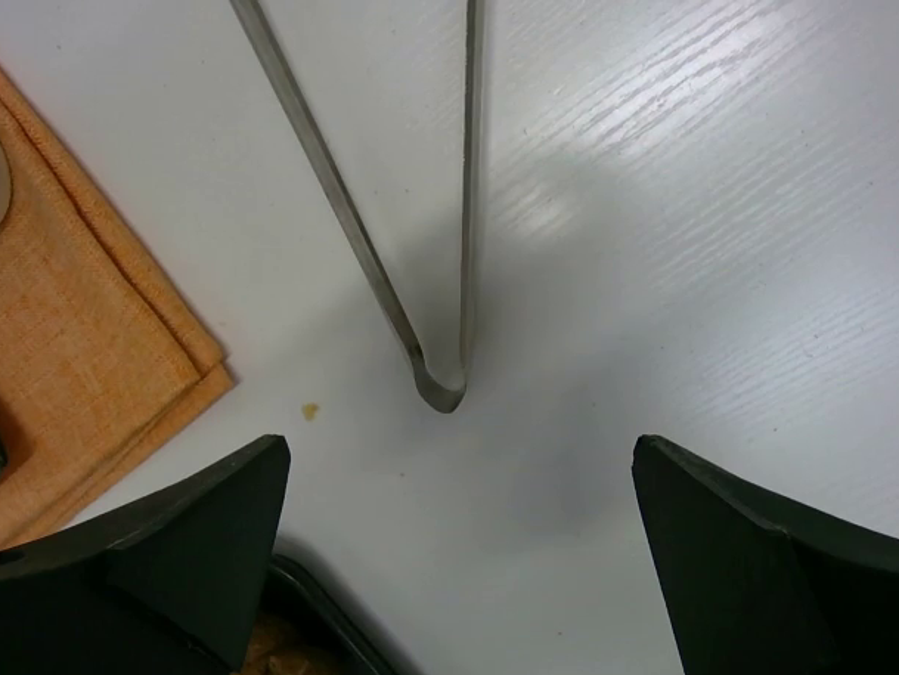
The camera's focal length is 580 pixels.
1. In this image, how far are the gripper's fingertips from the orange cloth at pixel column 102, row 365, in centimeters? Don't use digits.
Twenty-one centimetres
